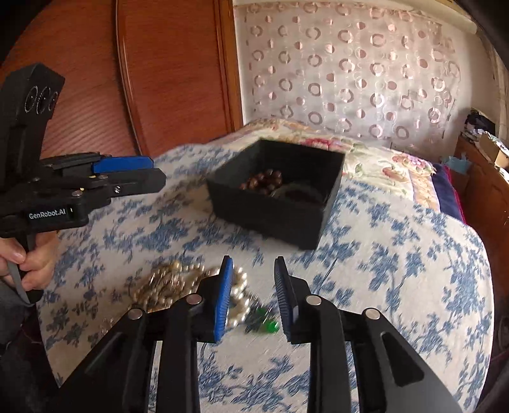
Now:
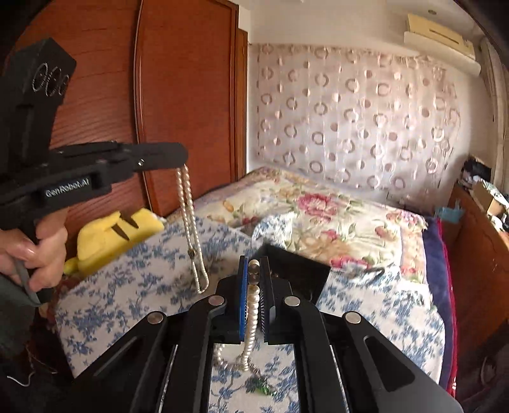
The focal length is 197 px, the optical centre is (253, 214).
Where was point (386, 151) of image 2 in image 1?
[386, 99]
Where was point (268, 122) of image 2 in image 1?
[262, 78]
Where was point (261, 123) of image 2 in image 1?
[254, 79]
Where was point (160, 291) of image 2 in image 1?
[139, 213]
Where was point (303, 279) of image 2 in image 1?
[311, 176]
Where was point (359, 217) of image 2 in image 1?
[365, 159]
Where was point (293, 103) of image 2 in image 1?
[285, 56]
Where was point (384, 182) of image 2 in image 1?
[386, 131]
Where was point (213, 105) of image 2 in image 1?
[202, 59]
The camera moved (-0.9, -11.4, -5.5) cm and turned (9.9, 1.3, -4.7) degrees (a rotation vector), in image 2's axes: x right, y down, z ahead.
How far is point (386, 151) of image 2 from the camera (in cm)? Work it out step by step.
Same point in image 1: (386, 99)
Lens distortion: too large to triangulate
Depth ≈ 154.1 cm
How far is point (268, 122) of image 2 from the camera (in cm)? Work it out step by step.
Same point in image 1: (262, 78)
Lens distortion: too large to triangulate
Depth ≈ 210.8 cm
